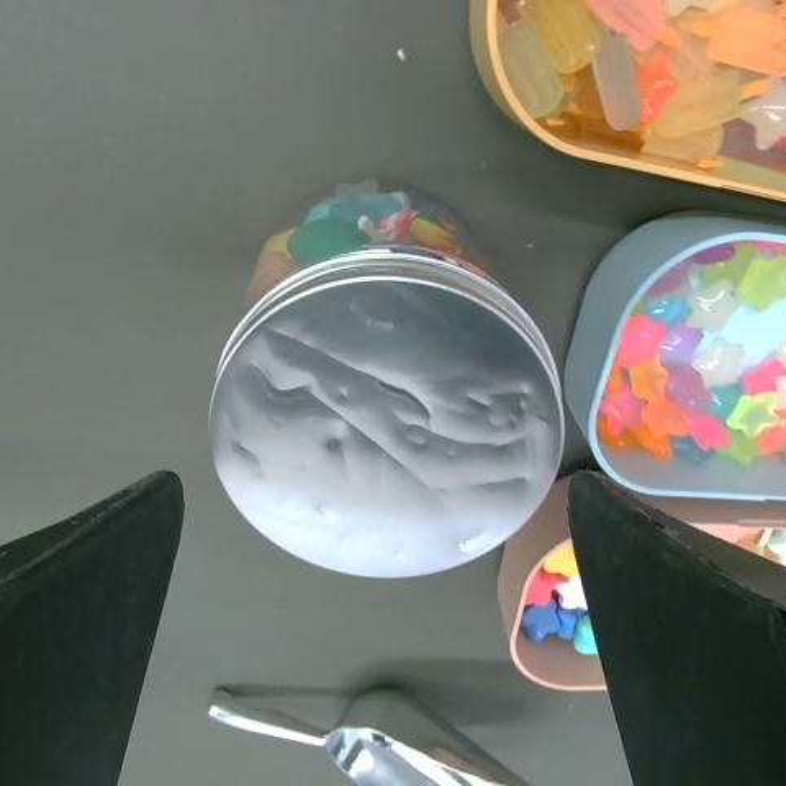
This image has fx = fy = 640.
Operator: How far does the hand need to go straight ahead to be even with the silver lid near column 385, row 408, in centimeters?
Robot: About 1.2 centimeters
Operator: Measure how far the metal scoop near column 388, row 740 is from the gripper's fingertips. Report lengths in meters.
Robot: About 0.222 meters
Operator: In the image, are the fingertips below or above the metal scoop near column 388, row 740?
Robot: Above
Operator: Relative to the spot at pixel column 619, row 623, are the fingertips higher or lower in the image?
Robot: Higher
